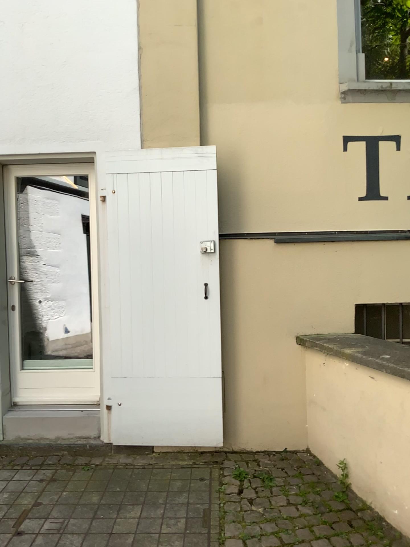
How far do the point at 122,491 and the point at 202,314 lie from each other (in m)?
1.20

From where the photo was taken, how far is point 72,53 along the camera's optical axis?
321 cm

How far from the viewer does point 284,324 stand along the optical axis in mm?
3283

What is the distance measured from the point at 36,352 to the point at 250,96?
2515mm

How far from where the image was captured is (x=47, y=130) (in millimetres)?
3227

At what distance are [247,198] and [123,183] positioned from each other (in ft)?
2.98

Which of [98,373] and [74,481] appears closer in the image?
[74,481]

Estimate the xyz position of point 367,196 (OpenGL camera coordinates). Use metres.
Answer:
(1.21, 0.57, -3.42)

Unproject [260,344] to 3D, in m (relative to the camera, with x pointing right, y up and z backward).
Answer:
(0.39, -0.52, -3.28)

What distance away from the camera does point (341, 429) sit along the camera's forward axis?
2.82 meters

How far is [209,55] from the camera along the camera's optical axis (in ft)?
10.9

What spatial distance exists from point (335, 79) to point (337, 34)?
32 centimetres

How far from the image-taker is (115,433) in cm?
319

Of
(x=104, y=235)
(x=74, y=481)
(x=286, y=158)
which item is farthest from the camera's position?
(x=286, y=158)

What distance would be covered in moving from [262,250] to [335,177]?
793 millimetres

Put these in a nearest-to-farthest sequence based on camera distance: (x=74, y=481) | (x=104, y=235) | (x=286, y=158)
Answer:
1. (x=74, y=481)
2. (x=104, y=235)
3. (x=286, y=158)

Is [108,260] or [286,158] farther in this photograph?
[286,158]

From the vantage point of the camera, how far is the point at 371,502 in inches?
100

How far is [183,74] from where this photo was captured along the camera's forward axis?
3.23 meters

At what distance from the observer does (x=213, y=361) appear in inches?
122

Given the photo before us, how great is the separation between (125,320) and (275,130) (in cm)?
176

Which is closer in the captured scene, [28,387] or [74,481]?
[74,481]

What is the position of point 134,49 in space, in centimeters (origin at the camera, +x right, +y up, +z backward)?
(-50, 156, -319)
